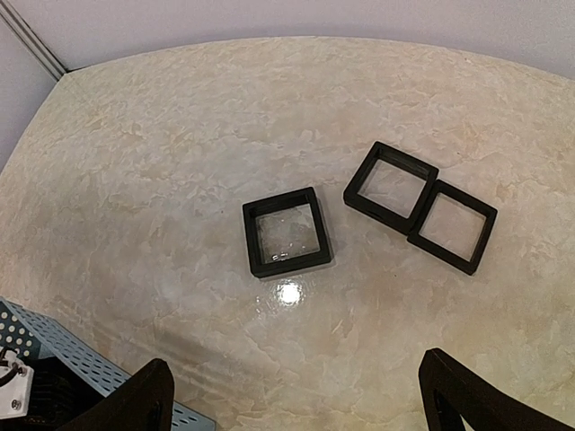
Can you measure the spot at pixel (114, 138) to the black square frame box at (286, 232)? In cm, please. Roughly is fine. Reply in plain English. Approximately 32 cm.
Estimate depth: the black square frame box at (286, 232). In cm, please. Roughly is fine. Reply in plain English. I'd estimate 29 cm.
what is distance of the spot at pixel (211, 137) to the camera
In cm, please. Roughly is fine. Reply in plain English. Around 36 cm.
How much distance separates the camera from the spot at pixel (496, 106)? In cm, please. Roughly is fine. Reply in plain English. Estimated at 30 cm.
